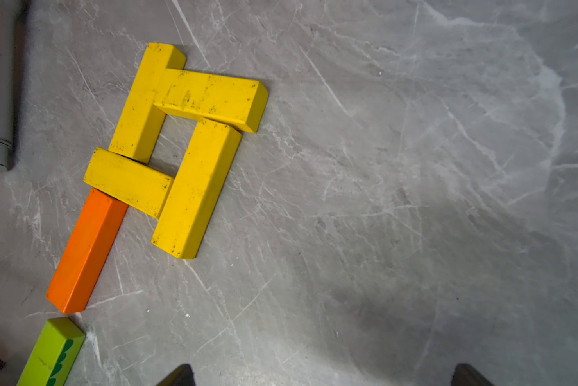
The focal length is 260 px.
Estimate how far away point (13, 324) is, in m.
0.239
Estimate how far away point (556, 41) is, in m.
0.140
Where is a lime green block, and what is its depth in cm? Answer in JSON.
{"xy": [43, 378], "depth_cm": 19.8}
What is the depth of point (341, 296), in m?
0.154
